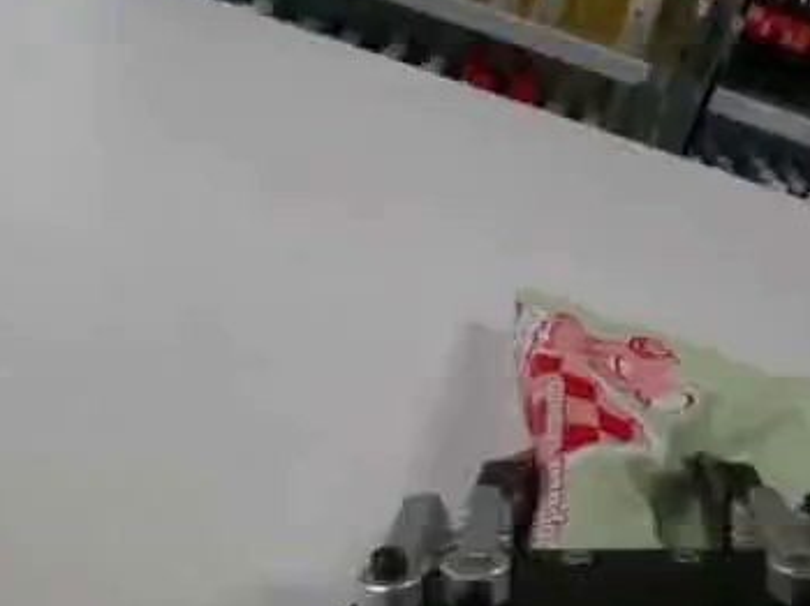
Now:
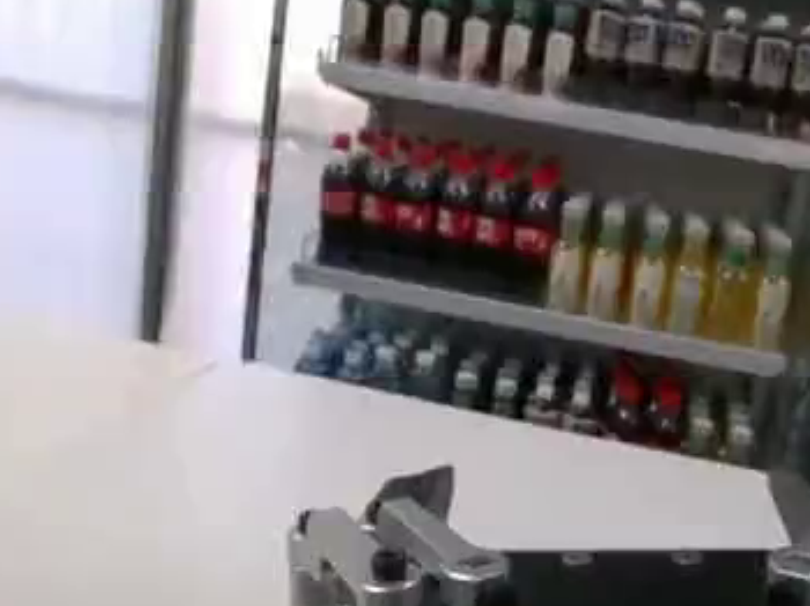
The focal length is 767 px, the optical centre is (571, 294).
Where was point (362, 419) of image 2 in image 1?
[144, 8]
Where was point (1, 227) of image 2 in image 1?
out of view
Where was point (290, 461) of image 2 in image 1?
[34, 32]
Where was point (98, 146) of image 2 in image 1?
out of view
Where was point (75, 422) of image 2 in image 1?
out of view
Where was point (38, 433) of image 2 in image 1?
out of view
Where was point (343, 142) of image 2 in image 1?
out of view
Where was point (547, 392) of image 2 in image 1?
hidden
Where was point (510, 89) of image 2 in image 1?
out of view
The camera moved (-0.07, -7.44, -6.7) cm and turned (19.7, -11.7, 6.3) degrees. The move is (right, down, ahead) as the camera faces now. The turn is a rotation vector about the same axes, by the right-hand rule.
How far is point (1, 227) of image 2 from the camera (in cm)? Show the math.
Match in image 1: out of view, so can't triangulate
Depth ≈ 209.1 cm
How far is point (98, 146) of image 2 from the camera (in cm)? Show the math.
Match in image 1: out of view, so can't triangulate
Depth ≈ 202.7 cm
